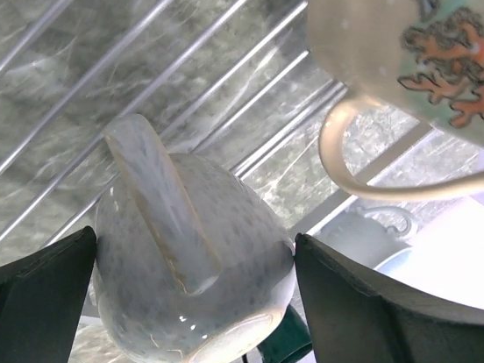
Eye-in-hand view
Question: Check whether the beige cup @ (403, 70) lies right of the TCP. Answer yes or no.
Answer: Yes.

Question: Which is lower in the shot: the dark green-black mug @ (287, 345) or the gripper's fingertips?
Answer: The dark green-black mug @ (287, 345).

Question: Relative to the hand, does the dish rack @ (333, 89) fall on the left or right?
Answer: right

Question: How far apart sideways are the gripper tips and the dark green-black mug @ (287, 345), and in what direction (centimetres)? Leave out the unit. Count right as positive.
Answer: 11.6

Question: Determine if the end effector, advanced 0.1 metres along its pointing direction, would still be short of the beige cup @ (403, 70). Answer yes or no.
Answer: No.

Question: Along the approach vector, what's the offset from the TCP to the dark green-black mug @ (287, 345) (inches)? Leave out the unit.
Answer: 3.0

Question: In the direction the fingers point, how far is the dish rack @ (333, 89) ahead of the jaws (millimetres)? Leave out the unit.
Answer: 167

